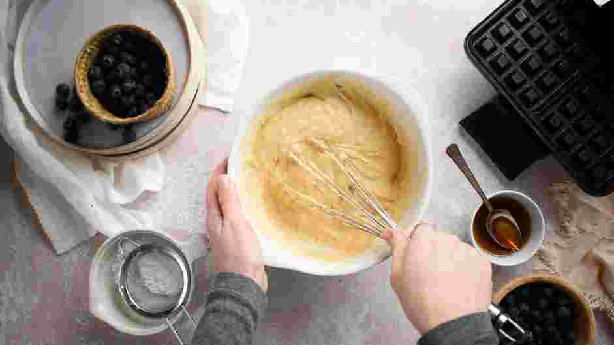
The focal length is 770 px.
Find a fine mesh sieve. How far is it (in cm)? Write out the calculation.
Pixel: (150, 284)
Opposite edges: (128, 237), (183, 344)
Apparent size = √((183 - 128)² + (344 - 237)²) = 120 px
Real size ≈ 13.8 cm
Depth = focal length × real size / apparent size = 770 × 13.8 / 120 = 88.5 cm
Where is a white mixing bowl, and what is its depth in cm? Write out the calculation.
Pixel: (416, 170)
Opposite edges: (261, 242), (424, 104)
Apparent size = √((424 - 261)² + (242 - 104)²) = 214 px
Real size ≈ 22.1 cm
Depth = focal length × real size / apparent size = 770 × 22.1 / 214 = 79.5 cm
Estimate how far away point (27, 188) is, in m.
0.904
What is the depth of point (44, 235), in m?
0.912
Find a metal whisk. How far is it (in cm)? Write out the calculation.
Pixel: (372, 216)
Opposite edges: (291, 150), (524, 340)
Apparent size = √((524 - 291)² + (340 - 150)²) = 301 px
Real size ≈ 32.2 cm
Depth = focal length × real size / apparent size = 770 × 32.2 / 301 = 82.4 cm
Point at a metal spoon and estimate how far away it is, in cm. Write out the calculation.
Pixel: (491, 210)
Opposite edges: (449, 146), (517, 250)
Apparent size = √((517 - 449)² + (250 - 146)²) = 124 px
Real size ≈ 14.1 cm
Depth = focal length × real size / apparent size = 770 × 14.1 / 124 = 87.6 cm
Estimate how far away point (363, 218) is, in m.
0.824
